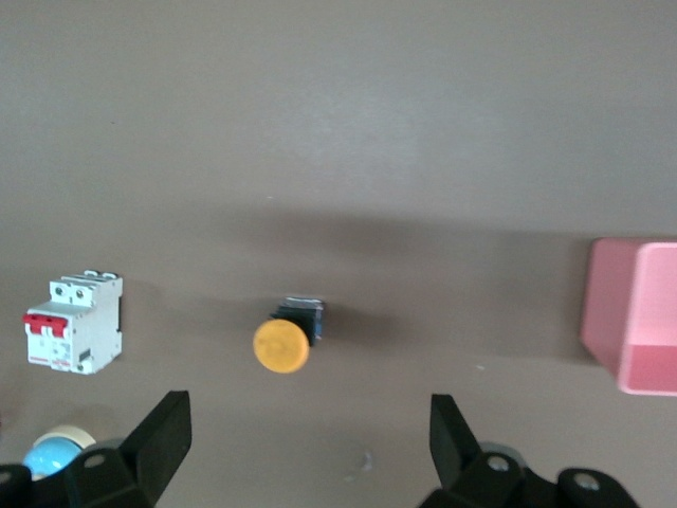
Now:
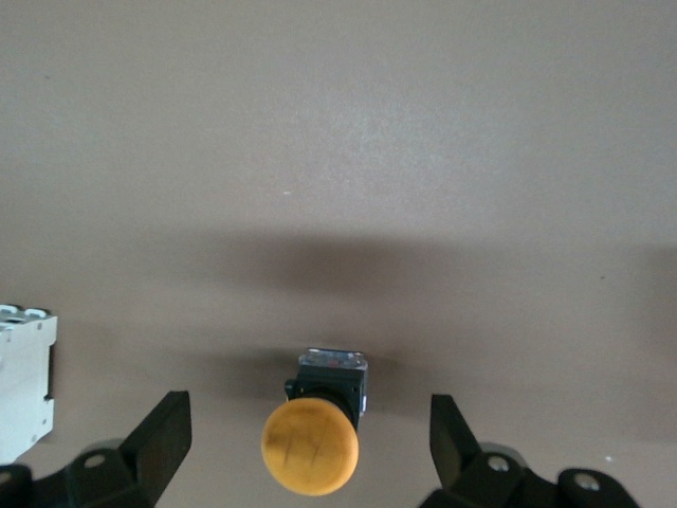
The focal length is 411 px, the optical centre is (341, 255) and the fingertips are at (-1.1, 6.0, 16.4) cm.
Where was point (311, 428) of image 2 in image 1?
[281, 335]
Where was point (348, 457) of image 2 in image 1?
[302, 351]
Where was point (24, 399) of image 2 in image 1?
[107, 330]
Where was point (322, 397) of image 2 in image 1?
[289, 321]
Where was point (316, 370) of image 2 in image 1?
[289, 309]
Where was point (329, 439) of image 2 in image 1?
[291, 341]
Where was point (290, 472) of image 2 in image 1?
[269, 359]
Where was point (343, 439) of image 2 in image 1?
[298, 341]
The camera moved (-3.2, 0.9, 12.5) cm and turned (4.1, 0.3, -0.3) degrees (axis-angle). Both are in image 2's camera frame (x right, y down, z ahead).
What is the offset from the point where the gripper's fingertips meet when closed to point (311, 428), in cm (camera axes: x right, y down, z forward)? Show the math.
Same point in image 1: (281, 335)
Lens distortion: small
Without the rotation = (281, 335) rotated by (-4.1, -0.3, 0.3) degrees = (277, 366)
Parallax in y = 366 - 428 = -62 px
Pixels from centre = 366 - 255 = 111 px
Depth = (focal length * move down - pixels from centre * move ahead) / parallax = (411 * 0.9 - 111 * 12.5) / (-62) = (369.9 - 1387.5) / (-62) = -1017.6 / (-62) = 16.4 cm
Right of the camera = (x - centre x) * depth / focal length = (311 - 341) * 16.4 / 411 = -1.2 cm
Down from the camera = (y - centre y) * depth / focal length = (428 - 255) * 16.4 / 411 = 6.9 cm
From the fingertips = (right, down, depth) - fingertips = (-1.2, 6.9, 16.4) - (-1.1, 6.0, 16.4) = (-0.1, 0.9, 0.0) cm
Between the fingers? maybe
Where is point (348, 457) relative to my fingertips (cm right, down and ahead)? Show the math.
Same point in image 1: (302, 351)
Lens distortion: small
Without the rotation = (302, 351) rotated by (-4.1, -0.3, 0.3) degrees = (298, 382)
Parallax in y = 382 - 457 = -75 px
Pixels from centre = 382 - 255 = 127 px
Depth = (focal length * move down - pixels from centre * move ahead) / parallax = (411 * 0.9 - 127 * 12.5) / (-75) = (369.9 - 1587.5) / (-75) = -1217.6 / (-75) = 16.2 cm
Right of the camera = (x - centre x) * depth / focal length = (348 - 341) * 16.2 / 411 = 0.3 cm
Down from the camera = (y - centre y) * depth / focal length = (457 - 255) * 16.2 / 411 = 8.0 cm
From the fingertips = (right, down, depth) - fingertips = (0.3, 8.0, 16.2) - (-1.1, 6.0, 16.4) = (1.4, 2.0, -0.2) cm
Between the fingers? no
